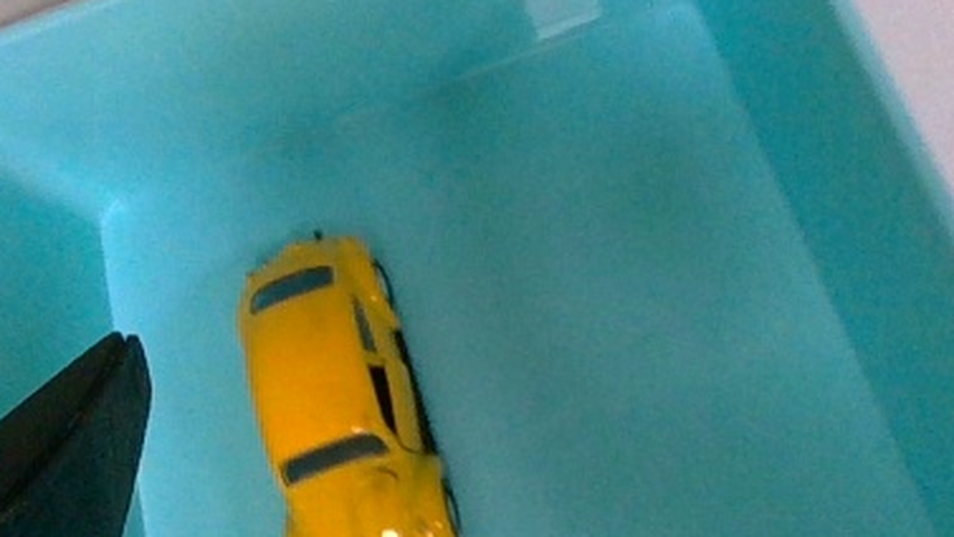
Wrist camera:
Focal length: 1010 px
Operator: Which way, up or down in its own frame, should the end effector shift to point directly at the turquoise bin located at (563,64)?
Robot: Down
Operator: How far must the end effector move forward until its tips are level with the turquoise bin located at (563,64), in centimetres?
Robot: 22.9 centimetres
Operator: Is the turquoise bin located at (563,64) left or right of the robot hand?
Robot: Right
